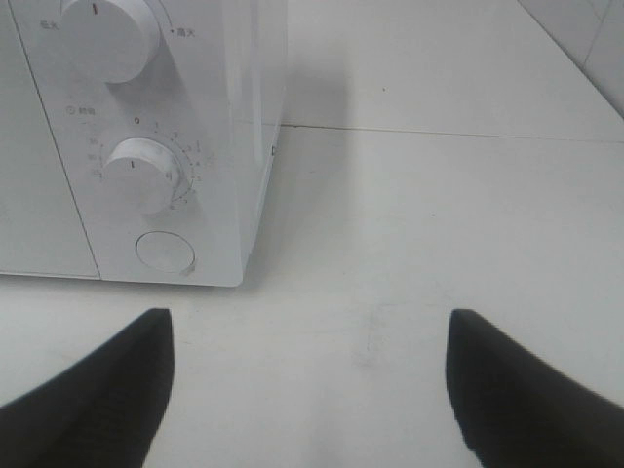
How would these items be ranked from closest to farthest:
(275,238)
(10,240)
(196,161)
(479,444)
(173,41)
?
(479,444) → (173,41) → (196,161) → (10,240) → (275,238)

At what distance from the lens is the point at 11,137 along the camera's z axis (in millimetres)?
260

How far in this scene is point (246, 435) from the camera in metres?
0.263

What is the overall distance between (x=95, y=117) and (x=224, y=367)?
160 mm

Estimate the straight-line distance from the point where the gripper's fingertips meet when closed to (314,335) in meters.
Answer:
0.201

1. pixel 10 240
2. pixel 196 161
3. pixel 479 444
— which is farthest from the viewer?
pixel 10 240

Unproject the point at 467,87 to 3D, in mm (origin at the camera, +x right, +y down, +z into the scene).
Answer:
(201, -165, 632)

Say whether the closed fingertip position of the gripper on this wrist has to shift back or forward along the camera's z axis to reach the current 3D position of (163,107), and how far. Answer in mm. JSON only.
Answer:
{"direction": "forward", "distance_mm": 122}

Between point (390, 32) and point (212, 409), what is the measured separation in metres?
0.678

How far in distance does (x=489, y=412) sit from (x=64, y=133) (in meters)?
0.242

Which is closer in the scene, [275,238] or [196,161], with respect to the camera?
[196,161]

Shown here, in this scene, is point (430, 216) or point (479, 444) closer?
point (479, 444)

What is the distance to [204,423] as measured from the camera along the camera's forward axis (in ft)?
0.878

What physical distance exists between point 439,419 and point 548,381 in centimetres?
20.9

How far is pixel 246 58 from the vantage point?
27.8 centimetres

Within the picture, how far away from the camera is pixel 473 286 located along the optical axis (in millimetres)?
357

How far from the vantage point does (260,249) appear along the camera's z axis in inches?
14.94

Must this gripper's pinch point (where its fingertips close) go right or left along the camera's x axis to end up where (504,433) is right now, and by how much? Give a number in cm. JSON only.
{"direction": "right", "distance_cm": 3.6}

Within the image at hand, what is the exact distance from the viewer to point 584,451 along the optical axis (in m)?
0.068

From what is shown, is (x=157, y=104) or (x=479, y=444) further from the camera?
(x=157, y=104)

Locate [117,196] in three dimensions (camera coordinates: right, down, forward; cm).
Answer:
(-10.2, -1.0, 25.7)

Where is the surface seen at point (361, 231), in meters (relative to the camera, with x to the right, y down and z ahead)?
(0.040, 0.014, 0.400)

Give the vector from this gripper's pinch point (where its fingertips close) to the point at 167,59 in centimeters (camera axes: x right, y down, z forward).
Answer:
(-6.7, -10.3, 10.6)

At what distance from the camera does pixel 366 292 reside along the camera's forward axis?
0.348m

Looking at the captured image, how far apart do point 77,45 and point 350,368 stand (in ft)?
0.738

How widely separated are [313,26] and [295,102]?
10.78 inches

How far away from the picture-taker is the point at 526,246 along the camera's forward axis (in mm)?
395
